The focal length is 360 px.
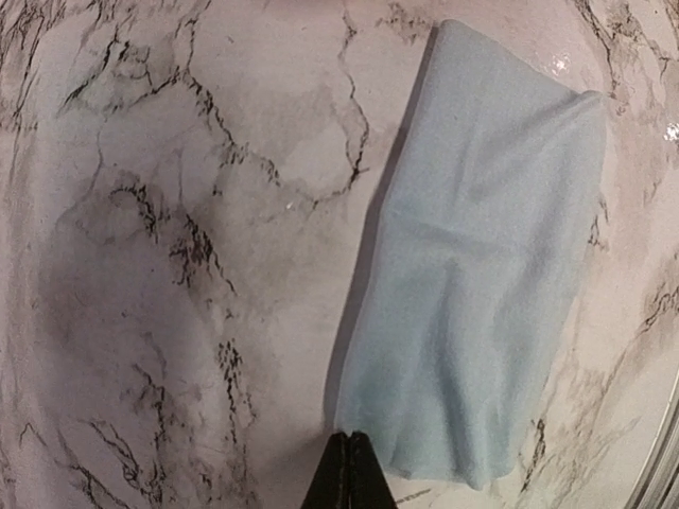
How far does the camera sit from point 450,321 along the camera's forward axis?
93mm

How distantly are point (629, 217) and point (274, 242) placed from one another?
119 mm

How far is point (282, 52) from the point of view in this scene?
0.09m

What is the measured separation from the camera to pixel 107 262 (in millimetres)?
89

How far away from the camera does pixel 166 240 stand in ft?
0.29

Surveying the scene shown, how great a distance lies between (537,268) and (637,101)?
85mm

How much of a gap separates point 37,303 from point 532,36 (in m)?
0.19

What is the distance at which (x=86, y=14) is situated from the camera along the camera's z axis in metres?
0.08

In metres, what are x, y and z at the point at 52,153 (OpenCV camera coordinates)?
(-0.096, -0.035, 0.086)

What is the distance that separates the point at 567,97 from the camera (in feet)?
0.31

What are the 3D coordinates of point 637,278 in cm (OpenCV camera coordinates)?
(10.4, 0.6, 9.9)

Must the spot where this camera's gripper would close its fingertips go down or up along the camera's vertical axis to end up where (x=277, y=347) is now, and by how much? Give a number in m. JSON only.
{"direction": "up", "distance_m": 0.030}

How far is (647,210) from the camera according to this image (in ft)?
0.32

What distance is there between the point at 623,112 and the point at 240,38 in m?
0.13

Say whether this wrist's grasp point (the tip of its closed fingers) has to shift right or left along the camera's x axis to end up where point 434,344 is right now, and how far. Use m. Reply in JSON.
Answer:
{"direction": "right", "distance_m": 0.023}

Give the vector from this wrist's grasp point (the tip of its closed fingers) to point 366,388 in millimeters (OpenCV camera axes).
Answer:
(5, -18, 2)

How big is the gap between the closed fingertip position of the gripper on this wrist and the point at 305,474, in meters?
0.02

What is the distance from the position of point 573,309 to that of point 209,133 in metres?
0.12

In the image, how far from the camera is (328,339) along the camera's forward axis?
3.68 inches

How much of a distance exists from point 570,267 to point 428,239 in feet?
0.16

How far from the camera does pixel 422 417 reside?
95 millimetres

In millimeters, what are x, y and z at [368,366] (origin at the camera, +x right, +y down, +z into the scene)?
(6, 28, 94)
